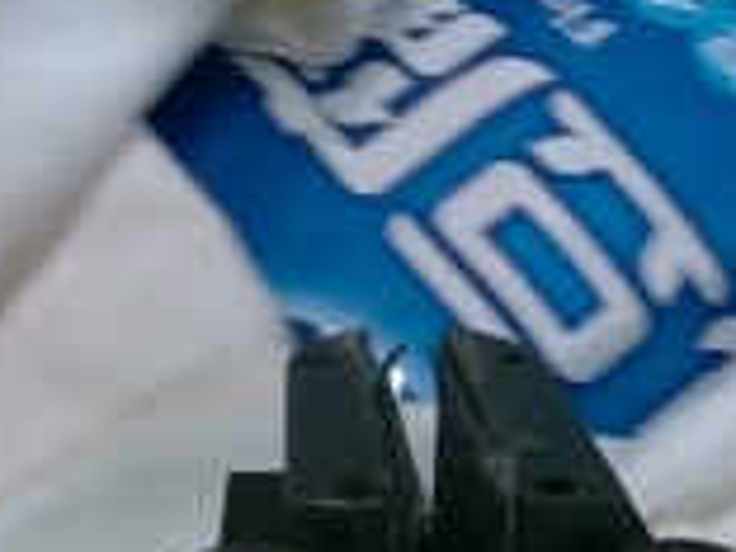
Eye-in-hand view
Depth reading at the blue snack packet near (644, 134)? Answer in mm. 153
How far is it from the spot at pixel (129, 101) over to the blue snack packet near (644, 134)? Answer in mm. 74
is the spot at pixel (573, 460) behind the spot at pixel (195, 25) depth-wise
Reply YES or NO. NO
How far are the spot at pixel (677, 280) and the spot at pixel (573, 346) from each other? Answer in mm. 18
